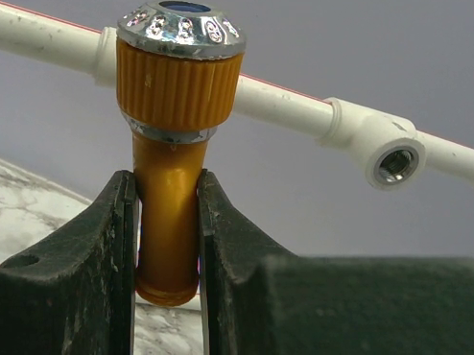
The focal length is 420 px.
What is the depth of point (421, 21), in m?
0.54
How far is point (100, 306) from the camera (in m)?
0.08
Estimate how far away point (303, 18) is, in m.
0.57
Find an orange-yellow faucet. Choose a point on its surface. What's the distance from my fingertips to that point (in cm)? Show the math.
Where the fingertips would meet: at (169, 180), depth ≈ 14.9 cm
Orange-yellow faucet: at (179, 43), depth ≈ 10.8 cm
Ahead = object depth - fingertip depth = 10.8 - 14.9 = -4.1 cm
Right of the fingertips ≈ 0.4 cm
Down from the fingertips ≈ -4.0 cm
Total distance = √(ahead² + right² + down²) = √((-4.1)² + 0.4² + (-4.0)²) = 5.7 cm
